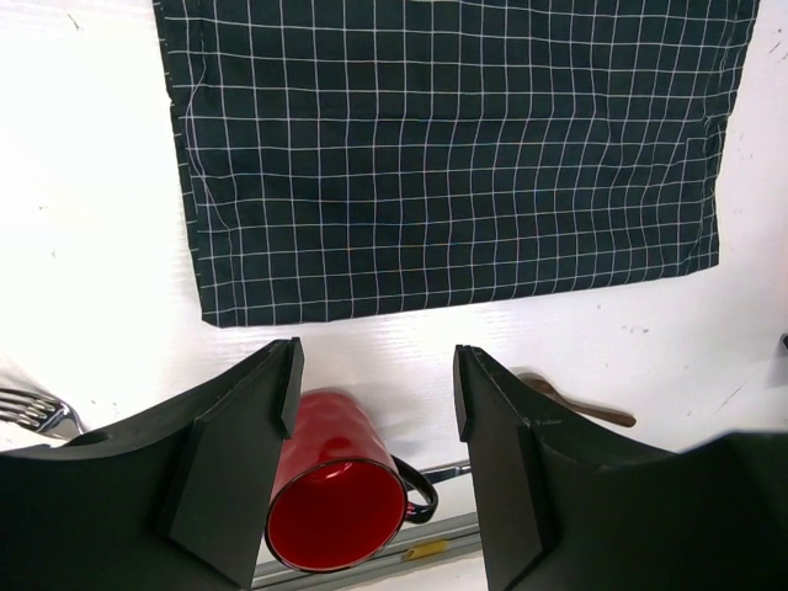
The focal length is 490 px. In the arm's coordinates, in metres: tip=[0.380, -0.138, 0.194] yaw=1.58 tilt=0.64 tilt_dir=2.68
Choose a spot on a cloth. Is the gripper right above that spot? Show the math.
Cloth: pixel (387, 156)
Where the gripper would land: (298, 244)
Offset right in the picture: about 0.057 m
Offset up in the picture: about 0.052 m
Picture right, in the arm's axes = (cos(yaw), sin(yaw)) = (cos(1.58), sin(1.58)) = (-0.009, 1.000)
Picture up, in the arm's axes = (-sin(yaw), cos(yaw)) = (-1.000, -0.009)
Move = offset right * picture right + offset up * picture up = 0.057 * (-0.009, 1.000) + 0.052 * (-1.000, -0.009) = (-0.053, 0.057) m
New position = tip + move = (0.380, -0.138) + (-0.053, 0.057) = (0.327, -0.081) m
Distance to move = sqrt((-0.053)^2 + 0.057^2) = 0.078 m
Lined up (within 0.02 m)? 0.078 >= 0.02, so no
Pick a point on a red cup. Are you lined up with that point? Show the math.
Red cup: pixel (340, 504)
Where the gripper would land: (298, 244)
Offset right in the picture: about 0.015 m
Offset up in the picture: about -0.188 m
Picture right, in the arm's axes = (cos(yaw), sin(yaw)) = (cos(1.58), sin(1.58)) = (-0.009, 1.000)
Picture up, in the arm's axes = (-sin(yaw), cos(yaw)) = (-1.000, -0.009)
Move = offset right * picture right + offset up * picture up = 0.015 * (-0.009, 1.000) + (-0.188) * (-1.000, -0.009) = (0.188, 0.017) m
New position = tip + move = (0.380, -0.138) + (0.188, 0.017) = (0.568, -0.121) m
Distance to move = sqrt(0.188^2 + 0.017^2) = 0.189 m
Lined up (within 0.02 m)? 0.189 >= 0.02, so no
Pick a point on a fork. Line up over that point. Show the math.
Fork: pixel (44, 415)
Where the gripper would land: (298, 244)
Offset right in the picture: about -0.163 m
Offset up in the picture: about -0.102 m
Picture right, in the arm's axes = (cos(yaw), sin(yaw)) = (cos(1.58), sin(1.58)) = (-0.009, 1.000)
Picture up, in the arm's axes = (-sin(yaw), cos(yaw)) = (-1.000, -0.009)
Move = offset right * picture right + offset up * picture up = -0.163 * (-0.009, 1.000) + (-0.102) * (-1.000, -0.009) = (0.103, -0.162) m
New position = tip + move = (0.380, -0.138) + (0.103, -0.162) = (0.483, -0.300) m
Distance to move = sqrt(0.103^2 + (-0.162)^2) = 0.192 m
Lined up already (within 0.02 m)? 0.192 >= 0.02, so no
